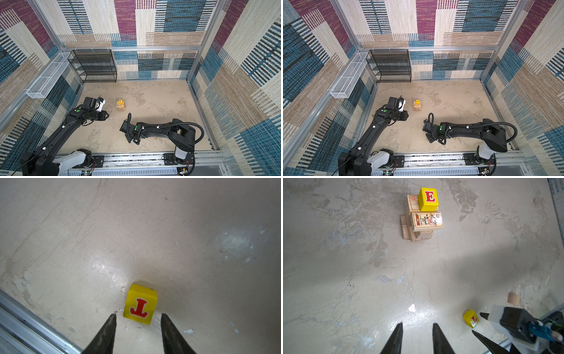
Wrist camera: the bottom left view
How far left/right must the TCP travel to sit in line with the loose yellow lettered block at (141, 304)?
=> 0.003m to the right
how much further forward from the fingertips to the loose yellow lettered block at (141, 304)
=> 0.009m
